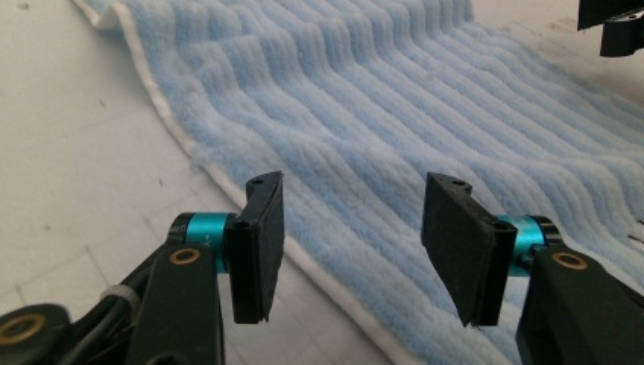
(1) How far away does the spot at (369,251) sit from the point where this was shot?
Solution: 13.0 cm
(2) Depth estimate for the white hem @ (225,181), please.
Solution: 13.8 cm
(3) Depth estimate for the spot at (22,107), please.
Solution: 14.4 cm
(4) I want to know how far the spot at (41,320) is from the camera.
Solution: 5.3 cm
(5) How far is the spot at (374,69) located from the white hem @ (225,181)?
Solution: 12.7 cm
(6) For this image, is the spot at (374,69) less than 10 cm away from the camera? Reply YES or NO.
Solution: NO
